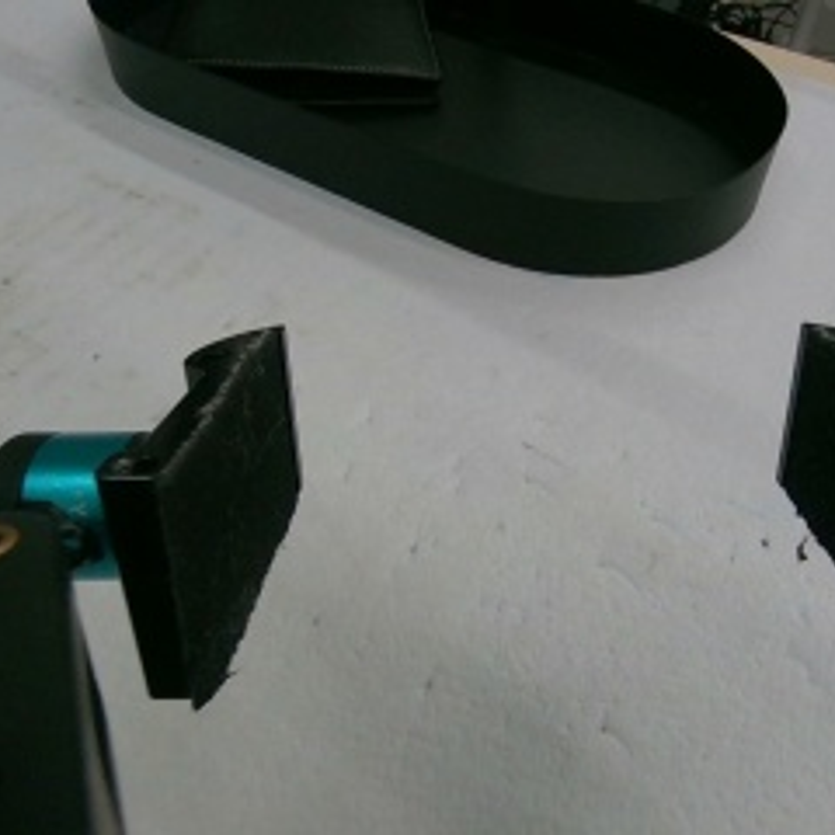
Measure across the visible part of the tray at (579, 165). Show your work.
Physical size ≈ 21.6 cm
Opposite edges: (210, 137), (777, 137)
Size in pixels = 777 - 210 = 567 px
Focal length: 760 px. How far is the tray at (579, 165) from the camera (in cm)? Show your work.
Depth = focal length × physical size / size in pixels = 760 × 21.6 / 567 = 29.0 cm
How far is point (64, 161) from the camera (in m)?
0.278
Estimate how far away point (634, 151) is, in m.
0.305
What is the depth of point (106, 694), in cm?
15.6
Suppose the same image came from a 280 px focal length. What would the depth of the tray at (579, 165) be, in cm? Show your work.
Depth = focal length × physical size / size in pixels = 280 × 21.6 / 567 = 10.7 cm
